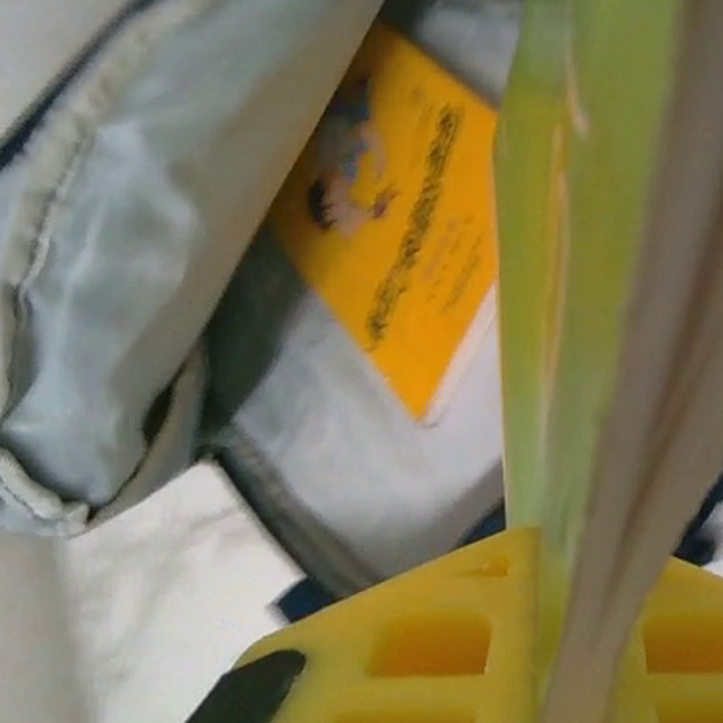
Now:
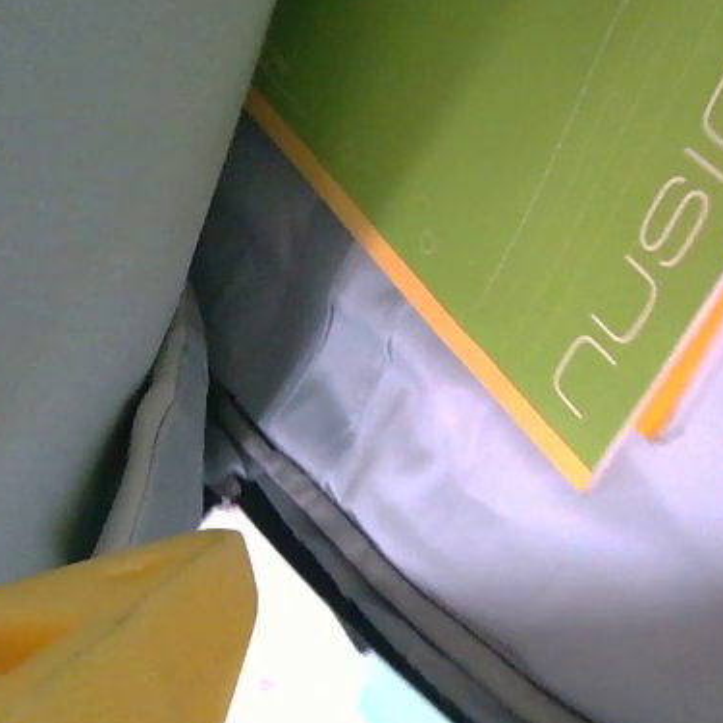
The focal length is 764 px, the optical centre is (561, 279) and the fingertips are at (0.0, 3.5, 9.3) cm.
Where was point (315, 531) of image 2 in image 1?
[255, 480]
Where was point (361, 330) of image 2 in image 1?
[295, 363]
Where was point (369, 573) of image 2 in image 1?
[280, 505]
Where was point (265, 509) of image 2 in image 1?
[228, 466]
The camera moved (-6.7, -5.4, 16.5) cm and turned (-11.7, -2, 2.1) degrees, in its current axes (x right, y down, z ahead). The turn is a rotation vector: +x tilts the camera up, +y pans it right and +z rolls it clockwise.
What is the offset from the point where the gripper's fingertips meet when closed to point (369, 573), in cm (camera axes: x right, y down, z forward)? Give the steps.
In image 1: (280, 505)
Lens distortion: small
Corrected for the turn = (280, 505) rotated by (11.7, 2, -2.1) degrees = (325, 350)
Parallax in y = 350 − 573 = -223 px
Pixels from centre = 350 − 279 = 71 px
Depth = (focal length × move down − pixels from centre × move ahead) ÷ parallax = (764 × (-5.4) − 71 × 16.5) ÷ (-223) = (-4125.6 − 1171.5) ÷ (-223) = -5297.1 ÷ (-223) = 23.8 cm
Right of the camera = (x − centre x) × depth ÷ focal length = (369 − 561) × 23.8 ÷ 764 = -6.0 cm
Down from the camera = (y − centre y) × depth ÷ focal length = (573 − 279) × 23.8 ÷ 764 = 9.2 cm
Offset = (right, down, depth) − fingertips = (-6.0, 9.2, 23.8) − (0.0, 3.5, 9.3) = (-6.0, 5.7, 14.5) cm
Between the fingers? no
